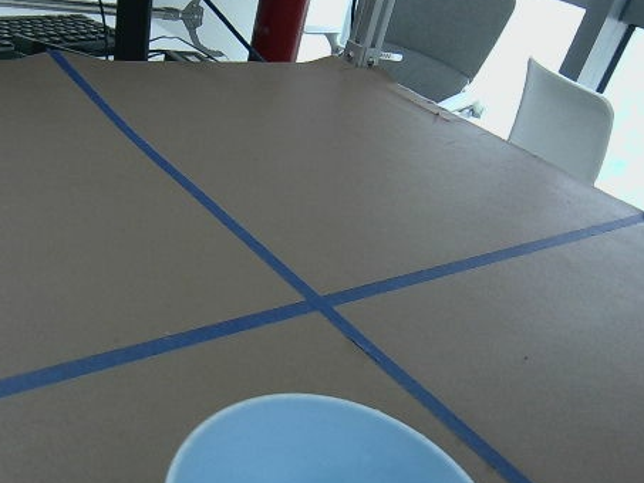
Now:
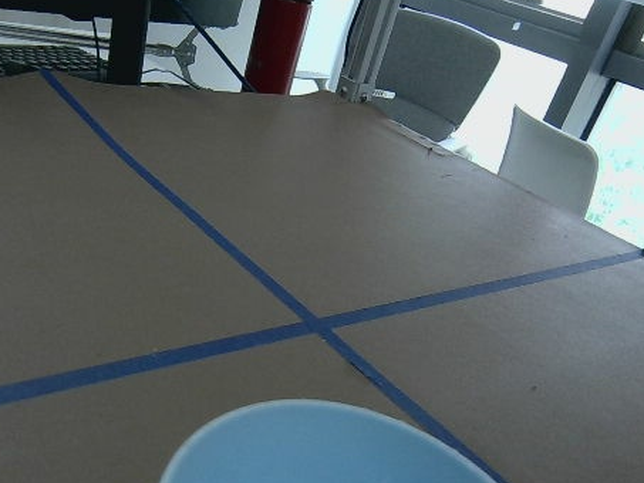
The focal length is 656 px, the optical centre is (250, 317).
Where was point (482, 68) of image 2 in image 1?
[497, 17]
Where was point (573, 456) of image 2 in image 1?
[558, 423]
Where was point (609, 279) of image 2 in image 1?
[608, 245]
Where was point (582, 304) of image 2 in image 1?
[579, 272]
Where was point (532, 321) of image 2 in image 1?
[528, 292]
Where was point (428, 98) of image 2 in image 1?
[441, 50]
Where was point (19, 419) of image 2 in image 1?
[46, 403]
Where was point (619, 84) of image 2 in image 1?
[638, 30]
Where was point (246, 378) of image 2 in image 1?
[252, 357]
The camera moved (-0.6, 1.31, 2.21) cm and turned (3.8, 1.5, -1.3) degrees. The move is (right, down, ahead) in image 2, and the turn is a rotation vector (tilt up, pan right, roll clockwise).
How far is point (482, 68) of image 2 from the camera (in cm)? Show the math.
Same point in image 1: (497, 17)
Lens distortion: small
Corrected for the turn = (497, 17) rotated by (-3.8, -1.5, 1.3) degrees = (477, 76)
Shift in y = 76 - 68 = 8 px, too small to triangulate
Estimated depth ≈ 183.6 cm
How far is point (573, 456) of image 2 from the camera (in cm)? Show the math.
Same point in image 1: (558, 423)
Lens distortion: small
Corrected for the turn = (558, 423) rotated by (-3.8, -1.5, 1.3) degrees = (538, 473)
Shift in x = 538 - 573 = -35 px
Pixels from centre = 538 - 250 = 288 px
Depth = (focal length × move right - pixels from centre × move ahead) / shift = (656 × (-0.6) - 288 × 2.21) / (-35) = (-393.6 - 636.48) / (-35) = -1030.08 / (-35) = 29.4 cm
